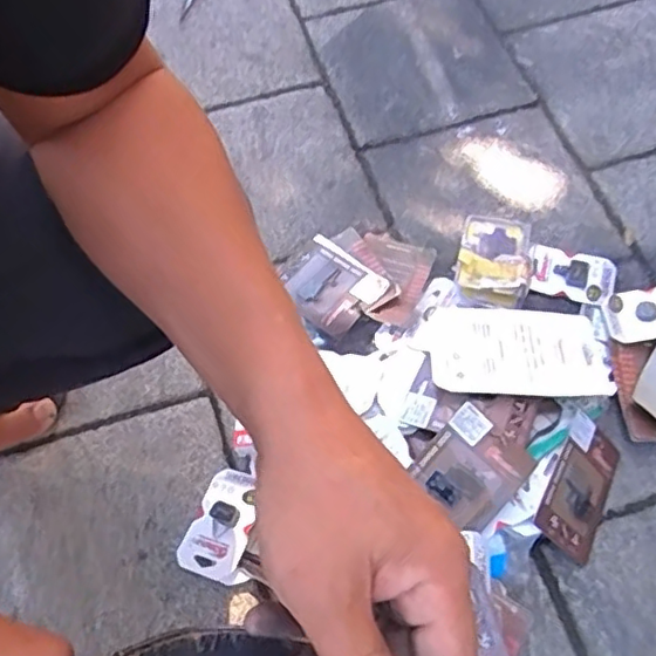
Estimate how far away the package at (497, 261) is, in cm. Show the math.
Opposite edges: (492, 217), (492, 306)
True size ≈ 9.8 cm
Apparent size = 306 − 217 = 89 px
Focal length ≈ 700 px
Depth = focal length × true size / apparent size = 700 × 9.8 / 89 = 77.1 cm
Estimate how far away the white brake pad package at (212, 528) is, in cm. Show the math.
Opposite edges: (227, 468), (226, 586)
True size ≈ 11.1 cm
Apparent size = √((227 − 226)² + (586 − 468)²) = 118 px
Depth = focal length × true size / apparent size = 700 × 11.1 / 118 = 65.8 cm
